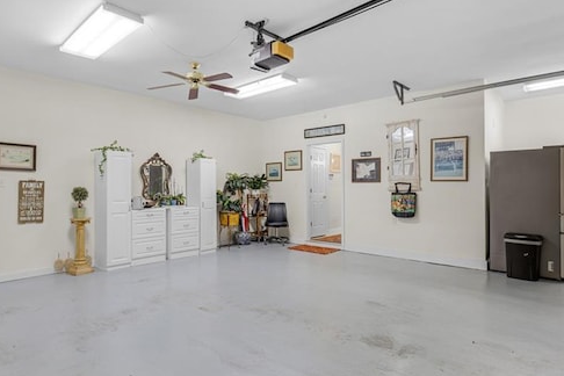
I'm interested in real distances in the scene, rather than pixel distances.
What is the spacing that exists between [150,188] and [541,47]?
5.89m

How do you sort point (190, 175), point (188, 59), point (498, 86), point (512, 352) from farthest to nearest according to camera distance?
point (190, 175) → point (498, 86) → point (188, 59) → point (512, 352)

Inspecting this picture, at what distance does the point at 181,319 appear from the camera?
3215 millimetres

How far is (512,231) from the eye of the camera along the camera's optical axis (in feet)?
17.4

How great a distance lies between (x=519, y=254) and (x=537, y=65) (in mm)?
2556

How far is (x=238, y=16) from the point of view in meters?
3.28

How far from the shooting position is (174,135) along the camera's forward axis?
257 inches

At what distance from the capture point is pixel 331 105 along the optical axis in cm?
705

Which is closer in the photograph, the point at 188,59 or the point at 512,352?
the point at 512,352

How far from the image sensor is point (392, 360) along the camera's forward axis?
2.60 m

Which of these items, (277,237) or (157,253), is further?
(277,237)

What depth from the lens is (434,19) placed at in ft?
11.7

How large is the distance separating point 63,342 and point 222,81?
162 inches

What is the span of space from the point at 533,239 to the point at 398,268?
5.74ft

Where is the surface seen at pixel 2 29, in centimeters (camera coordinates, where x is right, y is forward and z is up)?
(-287, 332, 163)

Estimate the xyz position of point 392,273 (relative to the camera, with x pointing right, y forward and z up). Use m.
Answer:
(1.59, 5.27, -1.25)

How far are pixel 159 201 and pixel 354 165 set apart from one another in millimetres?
3781

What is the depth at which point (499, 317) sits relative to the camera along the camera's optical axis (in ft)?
11.7

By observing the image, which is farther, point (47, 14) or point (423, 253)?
point (423, 253)

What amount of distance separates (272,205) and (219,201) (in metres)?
1.24

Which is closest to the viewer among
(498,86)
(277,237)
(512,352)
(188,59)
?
(512,352)

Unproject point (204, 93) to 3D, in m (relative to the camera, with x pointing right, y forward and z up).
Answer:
(-1.36, 5.96, 1.64)

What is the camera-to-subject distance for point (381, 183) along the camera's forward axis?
21.9ft
